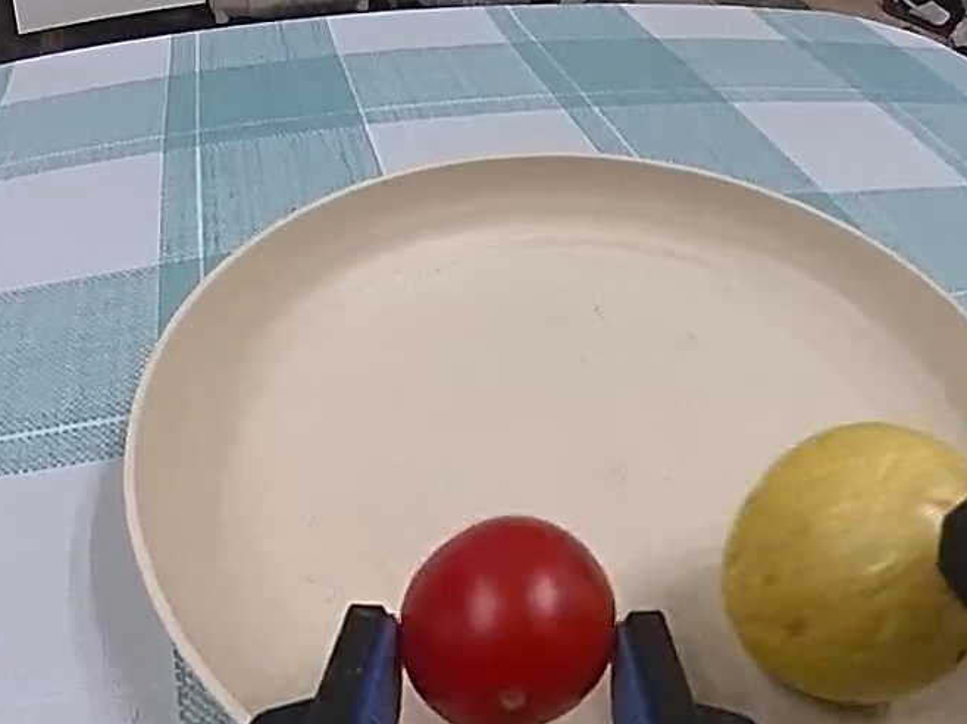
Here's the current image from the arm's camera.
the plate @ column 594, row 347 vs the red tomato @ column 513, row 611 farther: The plate
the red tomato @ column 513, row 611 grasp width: 28 mm
